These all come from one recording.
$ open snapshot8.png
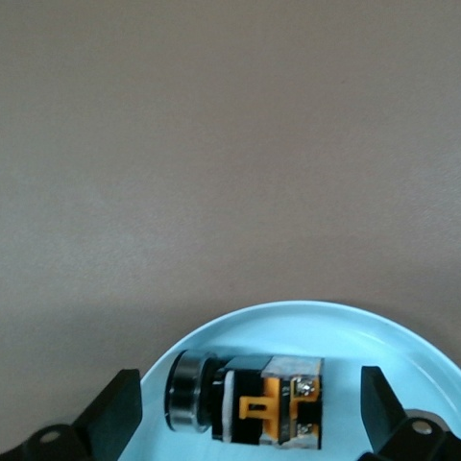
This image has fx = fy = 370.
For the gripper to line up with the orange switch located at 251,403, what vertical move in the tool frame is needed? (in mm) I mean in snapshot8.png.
Approximately 2 millimetres down.
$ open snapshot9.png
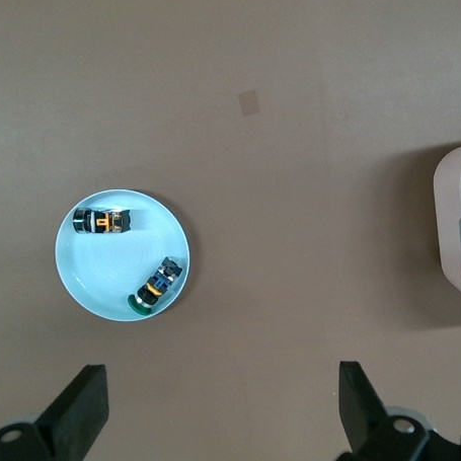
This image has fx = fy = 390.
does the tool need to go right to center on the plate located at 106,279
No.
